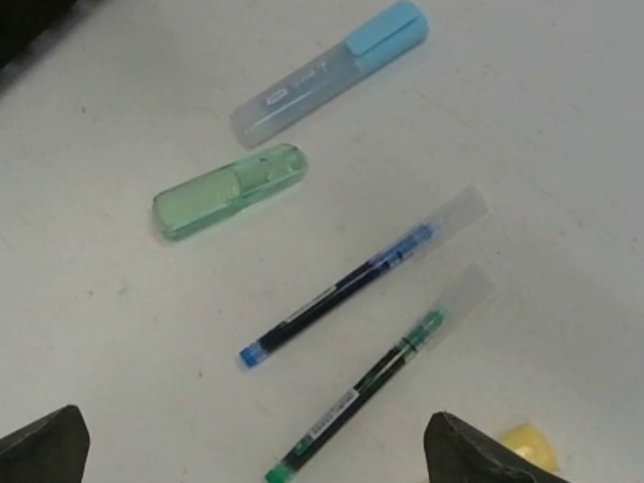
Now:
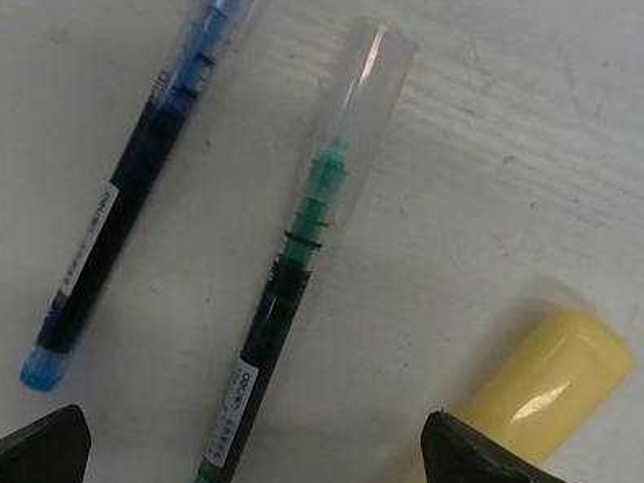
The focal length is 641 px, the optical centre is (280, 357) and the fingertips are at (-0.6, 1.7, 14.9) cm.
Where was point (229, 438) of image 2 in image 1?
[326, 424]
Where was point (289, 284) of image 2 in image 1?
[394, 361]
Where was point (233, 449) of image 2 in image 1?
[326, 432]
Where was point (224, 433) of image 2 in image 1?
[325, 421]
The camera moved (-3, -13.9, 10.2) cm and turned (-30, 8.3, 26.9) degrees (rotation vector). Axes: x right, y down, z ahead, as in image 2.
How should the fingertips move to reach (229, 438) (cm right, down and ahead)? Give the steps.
In image 1: (326, 424)
Lens distortion: small
With the camera's turn undone = (326, 424) rotated by (30, -8.3, -26.9) degrees = (178, 76)
Disparity in y = 76 - 438 = -362 px
Pixels from centre = 76 - 357 = -281 px
Depth = (focal length × move down - pixels from centre × move ahead) / disparity = (641 × (-13.9) - (-281) × 10.2) / (-362) = (-8909.9 - (-2866.2)) / (-362) = -6043.7 / (-362) = 16.7 cm
Right of the camera = (x - centre x) × depth / focal length = (229 - 280) × 16.7 / 641 = -1.3 cm
Down from the camera = (y - centre y) × depth / focal length = (438 - 357) × 16.7 / 641 = 2.1 cm
From the fingertips = (right, down, depth) - fingertips = (-1.3, 2.1, 16.7) - (-0.6, 1.7, 14.9) = (-0.7, 0.4, 1.8) cm
Between the fingers? maybe
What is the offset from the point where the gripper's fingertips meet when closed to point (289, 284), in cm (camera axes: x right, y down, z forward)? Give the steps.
In image 1: (394, 361)
Lens distortion: small
With the camera's turn undone = (394, 361) rotated by (30, -8.3, -26.9) degrees = (213, -33)
Disparity in y = -33 - 284 = -317 px
Pixels from centre = -33 - 357 = -390 px
Depth = (focal length × move down - pixels from centre × move ahead) / disparity = (641 × (-13.9) - (-390) × 10.2) / (-317) = (-8909.9 - (-3978)) / (-317) = -4931.9 / (-317) = 15.6 cm
Right of the camera = (x - centre x) × depth / focal length = (289 - 280) × 15.6 / 641 = 0.2 cm
Down from the camera = (y - centre y) × depth / focal length = (284 - 357) × 15.6 / 641 = -1.8 cm
From the fingertips = (right, down, depth) - fingertips = (0.2, -1.8, 15.6) - (-0.6, 1.7, 14.9) = (0.8, -3.5, 0.7) cm
Between the fingers? no
